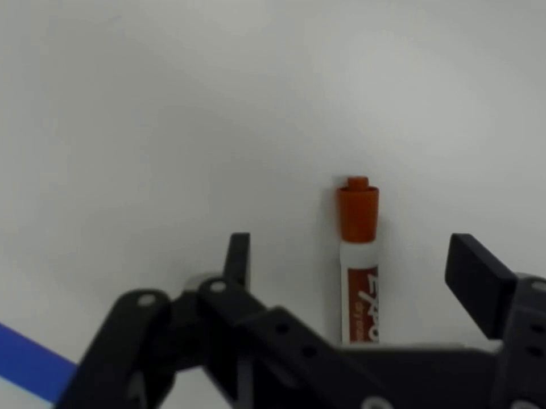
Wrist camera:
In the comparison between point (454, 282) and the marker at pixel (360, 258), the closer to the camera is point (454, 282).
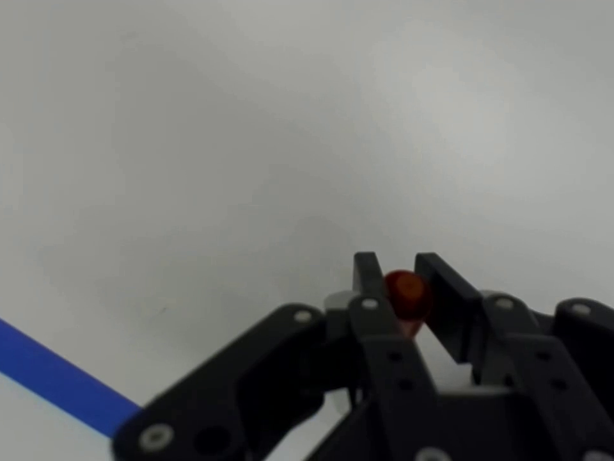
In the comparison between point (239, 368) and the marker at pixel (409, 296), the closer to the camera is point (239, 368).
